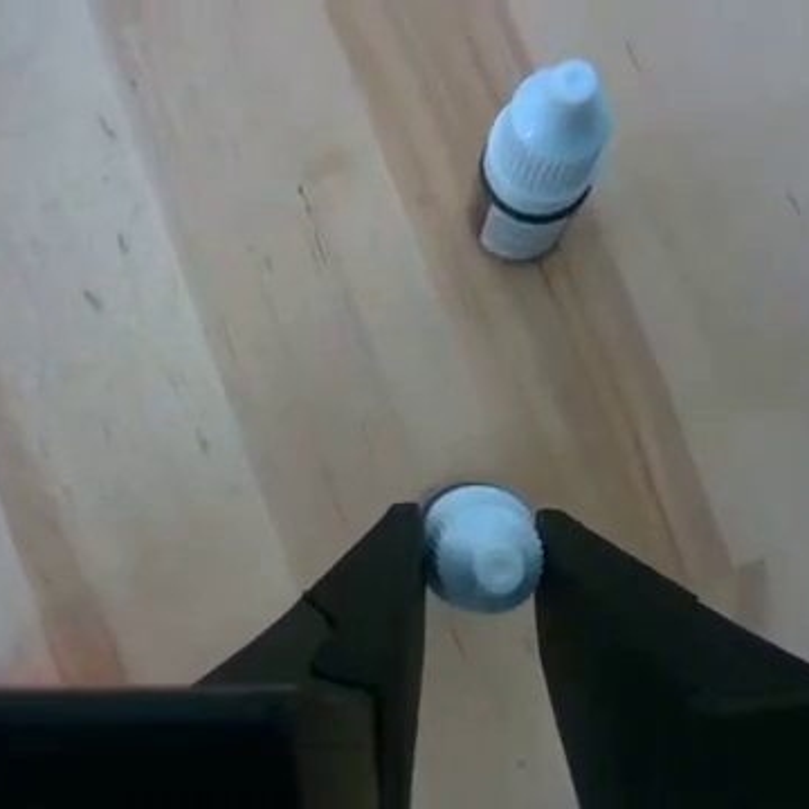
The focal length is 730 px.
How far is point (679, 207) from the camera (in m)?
0.141
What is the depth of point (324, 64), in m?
0.142
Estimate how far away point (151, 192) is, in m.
0.139
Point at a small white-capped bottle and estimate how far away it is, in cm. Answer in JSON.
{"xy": [551, 126], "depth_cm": 9.8}
